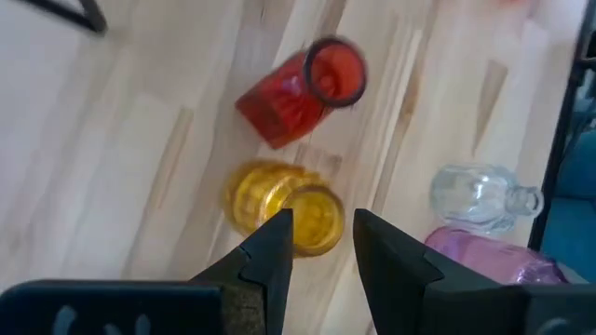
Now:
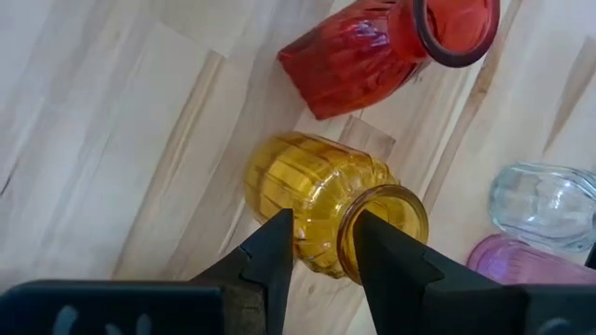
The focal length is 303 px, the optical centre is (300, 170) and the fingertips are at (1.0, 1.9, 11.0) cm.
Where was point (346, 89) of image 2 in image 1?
[286, 126]
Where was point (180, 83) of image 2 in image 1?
[160, 134]
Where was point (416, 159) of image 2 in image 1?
[362, 172]
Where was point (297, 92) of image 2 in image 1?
[254, 130]
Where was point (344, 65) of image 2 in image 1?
[280, 109]
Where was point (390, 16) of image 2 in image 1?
[301, 76]
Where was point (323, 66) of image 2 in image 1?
[267, 111]
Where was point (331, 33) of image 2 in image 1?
[267, 89]
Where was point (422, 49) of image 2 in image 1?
[317, 99]
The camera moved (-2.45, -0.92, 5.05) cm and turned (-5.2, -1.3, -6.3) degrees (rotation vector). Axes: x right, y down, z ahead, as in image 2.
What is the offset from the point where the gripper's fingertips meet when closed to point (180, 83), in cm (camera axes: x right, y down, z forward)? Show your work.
In image 1: (160, 134)
Lens distortion: small
With the camera's turn undone = (160, 134) rotated by (5.2, 1.3, 6.3) degrees = (172, 91)
Parallax in x = 172 - 180 = -8 px, too small to triangulate
Depth ≈ 17.6 cm
Right of the camera = (x - centre x) * depth / focal length = (180 - 300) * 17.6 / 303 = -7.0 cm
Down from the camera = (y - centre y) * depth / focal length = (83 - 170) * 17.6 / 303 = -5.1 cm
From the fingertips = (right, down, depth) - fingertips = (-7.0, -5.1, 17.6) - (1.0, 1.9, 11.0) = (-8.0, -7.0, 6.6) cm
Would the fingertips close on that exact spot? no
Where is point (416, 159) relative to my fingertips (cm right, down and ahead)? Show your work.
In image 1: (362, 172)
Lens distortion: small
With the camera's turn undone = (362, 172) rotated by (5.2, 1.3, 6.3) degrees = (370, 152)
Parallax in x = 370 - 416 = -46 px
Pixels from centre = 370 - 300 = 70 px
Depth = (focal length * move right - pixels from centre * move ahead) / parallax = (303 * (-2.45) - 70 * 5.05) / (-46) = (-742.35 - 353.5) / (-46) = -1095.85 / (-46) = 23.8 cm
Right of the camera ≈ 9.3 cm
Down from the camera ≈ -0.9 cm
From the fingertips = (right, down, depth) - fingertips = (9.3, -0.9, 23.8) - (1.0, 1.9, 11.0) = (8.3, -2.8, 12.8) cm
Would the fingertips close on that exact spot? no
